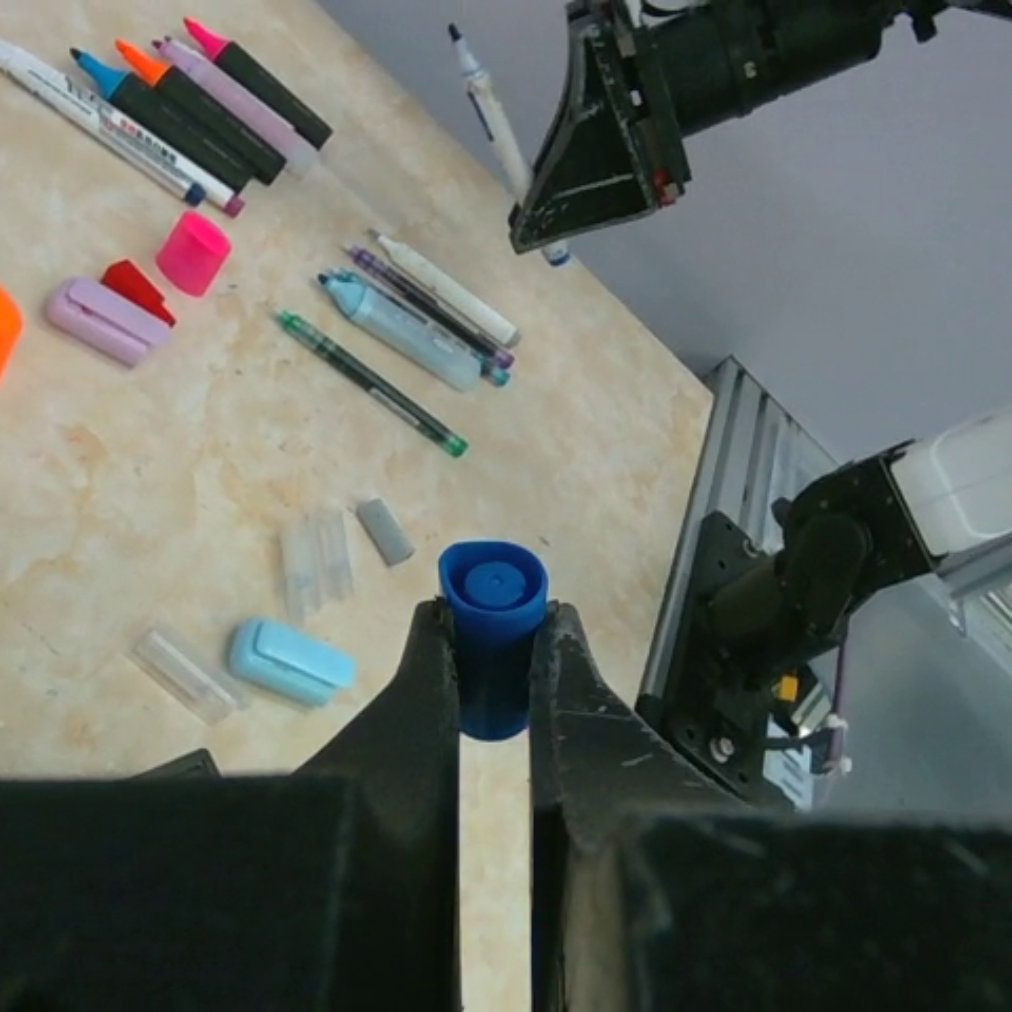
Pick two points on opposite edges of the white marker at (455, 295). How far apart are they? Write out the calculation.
Physical span ≈ 11.1 cm
Endpoints: (369, 231), (518, 342)
Span in the image = sqrt((518 - 369)^2 + (342 - 231)^2) = 186 px
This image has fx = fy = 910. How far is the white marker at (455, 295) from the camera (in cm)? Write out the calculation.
Distance = focal length * physical span / span in the image = 910 * 11.1 / 186 = 54.3 cm
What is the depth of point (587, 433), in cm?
58.3
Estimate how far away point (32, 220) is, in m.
0.387
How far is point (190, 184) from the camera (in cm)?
45.0
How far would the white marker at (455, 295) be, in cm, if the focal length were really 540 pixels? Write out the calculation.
Distance = focal length * physical span / span in the image = 540 * 11.1 / 186 = 32.2 cm
